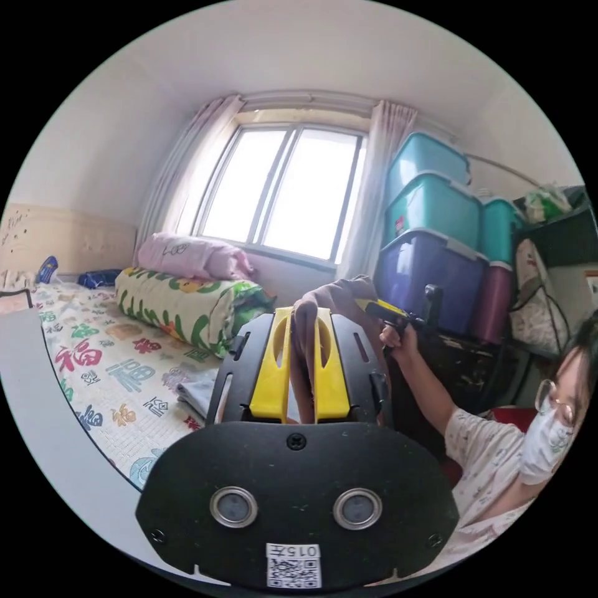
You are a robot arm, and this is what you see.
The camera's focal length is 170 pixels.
how far away is the spot at pixel (202, 186) from the spot at pixel (219, 315)
I need it in centimetres. Digits only. 199.4
Which is the far one, the spot at pixel (202, 186) or the spot at pixel (163, 382)? spot at pixel (202, 186)
Of the two, the spot at pixel (285, 448) and the spot at pixel (185, 330), which is closest to the camera? spot at pixel (285, 448)
If you measured straight from the spot at pixel (185, 330) to the spot at pixel (352, 228) with a ruler, what would you get? I need it in centimetres. Digits only. 134.2
For this image, determine the depth of the spot at pixel (237, 268). I need it in centimetres. Digits only. 109.0
Could you estimate how far the spot at pixel (219, 315) is from the camera? I need it in centimetres. Digits only. 81.5
Determine the distance from the spot at pixel (163, 382) to the spot at pixel (285, 448). I need it in centimetres. Digits only. 78.5
What's the z-distance of the spot at pixel (352, 228) from the camera? I need it in centimetres. Digits only. 126.7
